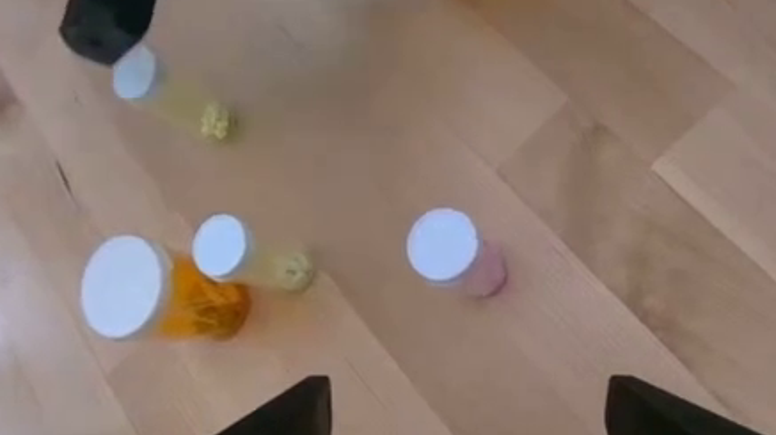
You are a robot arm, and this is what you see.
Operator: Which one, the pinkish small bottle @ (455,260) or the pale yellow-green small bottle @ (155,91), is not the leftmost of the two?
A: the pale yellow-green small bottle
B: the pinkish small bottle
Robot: B: the pinkish small bottle
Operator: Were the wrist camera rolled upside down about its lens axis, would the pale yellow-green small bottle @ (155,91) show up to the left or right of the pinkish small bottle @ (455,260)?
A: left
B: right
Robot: B: right
